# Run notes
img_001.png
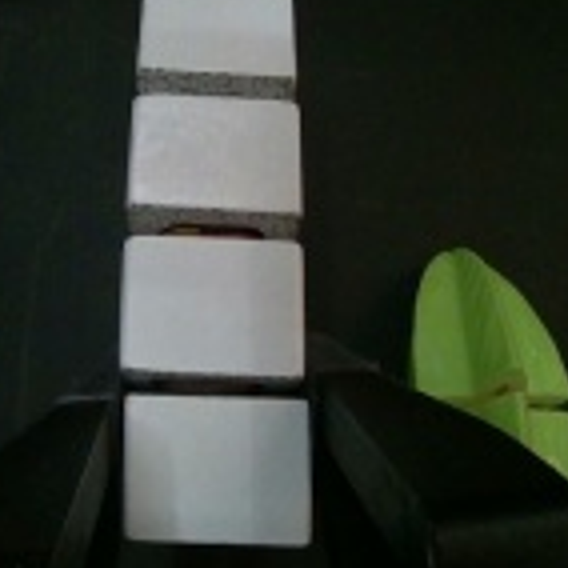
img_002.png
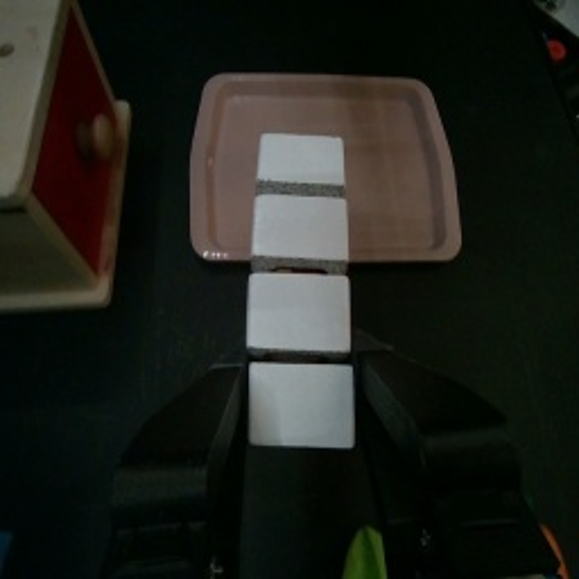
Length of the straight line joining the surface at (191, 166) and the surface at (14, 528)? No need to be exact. 213 millimetres
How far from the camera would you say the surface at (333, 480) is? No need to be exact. 223 millimetres
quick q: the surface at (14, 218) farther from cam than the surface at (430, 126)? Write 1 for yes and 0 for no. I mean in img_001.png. 0
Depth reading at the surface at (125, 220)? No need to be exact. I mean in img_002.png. 274 millimetres
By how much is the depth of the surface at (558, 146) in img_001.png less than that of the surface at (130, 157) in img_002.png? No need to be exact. 43 millimetres
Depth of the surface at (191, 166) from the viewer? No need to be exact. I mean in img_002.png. 284 millimetres
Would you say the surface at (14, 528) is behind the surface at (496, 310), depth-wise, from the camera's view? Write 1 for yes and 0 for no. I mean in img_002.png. 0
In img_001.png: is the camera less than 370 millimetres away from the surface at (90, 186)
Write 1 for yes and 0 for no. 1
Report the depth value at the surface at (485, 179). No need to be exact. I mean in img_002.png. 297 millimetres
